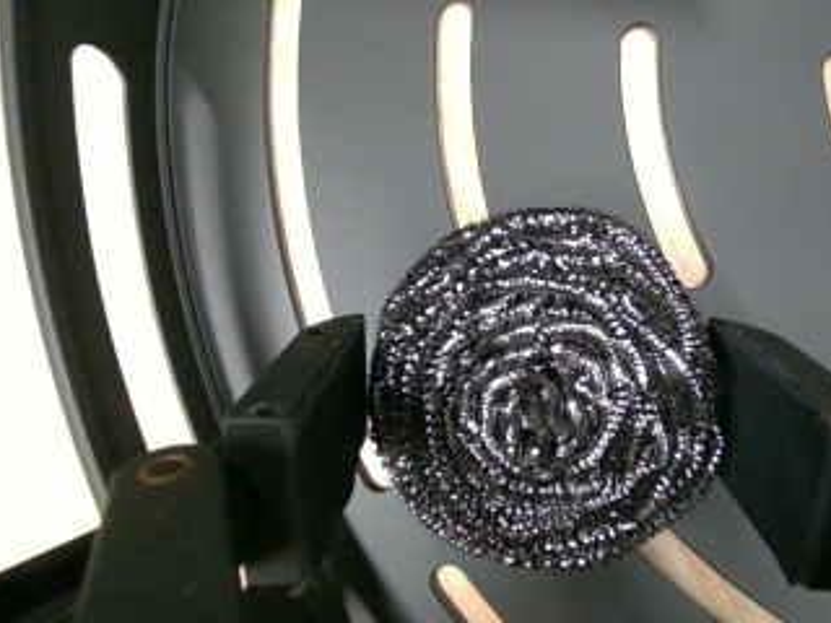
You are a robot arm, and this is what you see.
* **camera-to-steel wool scourer distance (cm):** 7.1
* **the steel wool scourer physical width (cm):** 4.7
